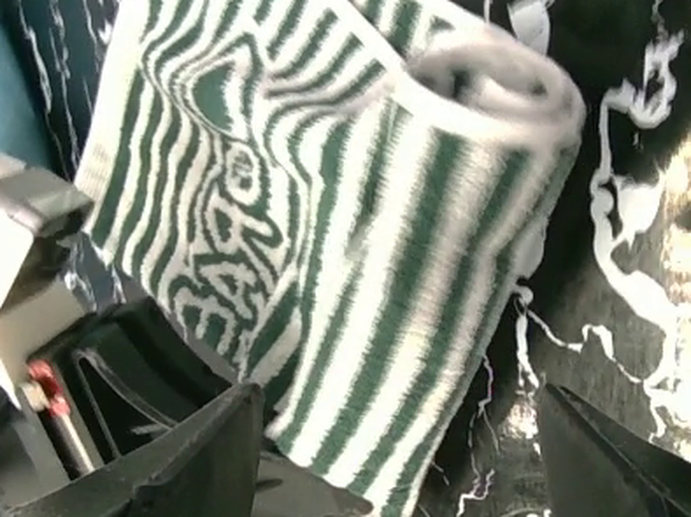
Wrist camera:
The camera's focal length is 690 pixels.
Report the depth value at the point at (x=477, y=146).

Maybe 0.18 metres.

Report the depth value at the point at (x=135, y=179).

Maybe 0.39 metres.

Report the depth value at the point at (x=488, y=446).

Maybe 0.26 metres.

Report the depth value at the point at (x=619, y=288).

Maybe 0.20 metres.

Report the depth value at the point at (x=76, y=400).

Maybe 0.24 metres.

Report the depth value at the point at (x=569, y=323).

Maybe 0.22 metres.

